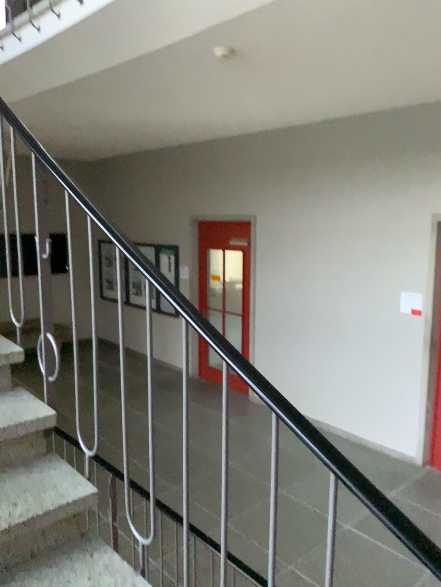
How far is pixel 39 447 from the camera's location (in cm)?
179

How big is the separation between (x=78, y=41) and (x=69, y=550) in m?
2.94

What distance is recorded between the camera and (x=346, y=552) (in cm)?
352

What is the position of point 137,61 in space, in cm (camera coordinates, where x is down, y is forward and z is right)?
(-145, 317, -53)

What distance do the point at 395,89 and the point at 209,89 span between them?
57.6 inches

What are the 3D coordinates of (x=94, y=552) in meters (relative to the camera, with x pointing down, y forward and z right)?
(0.81, 1.49, -0.38)

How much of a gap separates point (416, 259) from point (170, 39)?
3.03m

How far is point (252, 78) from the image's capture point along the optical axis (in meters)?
3.51

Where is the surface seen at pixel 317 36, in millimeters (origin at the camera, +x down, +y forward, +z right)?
(-1409, 2758, 547)

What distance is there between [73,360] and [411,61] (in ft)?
9.32

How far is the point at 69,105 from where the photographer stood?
4.30 meters

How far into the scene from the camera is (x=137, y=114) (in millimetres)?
4691

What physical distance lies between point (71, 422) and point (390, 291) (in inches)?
151

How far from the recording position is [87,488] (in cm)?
156

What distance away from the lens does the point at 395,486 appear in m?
4.70

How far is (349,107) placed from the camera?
4.61 meters

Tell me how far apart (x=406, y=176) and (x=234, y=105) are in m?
1.76

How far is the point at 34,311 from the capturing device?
1.97 metres
